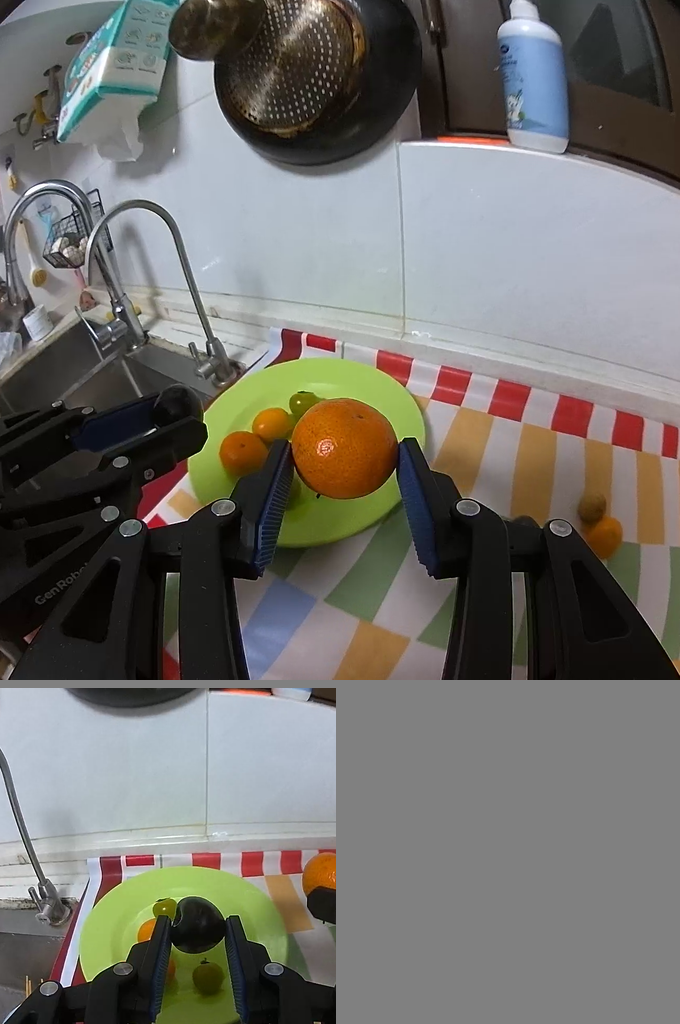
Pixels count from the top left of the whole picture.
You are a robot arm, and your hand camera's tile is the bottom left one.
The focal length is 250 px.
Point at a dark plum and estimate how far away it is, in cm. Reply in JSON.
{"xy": [200, 925], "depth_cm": 11.1}
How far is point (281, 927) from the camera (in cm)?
25.0
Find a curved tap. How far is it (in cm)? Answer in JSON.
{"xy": [17, 812], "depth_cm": 21.0}
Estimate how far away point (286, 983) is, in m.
0.068
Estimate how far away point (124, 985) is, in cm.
6.9
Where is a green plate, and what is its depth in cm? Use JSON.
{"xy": [253, 908], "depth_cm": 27.9}
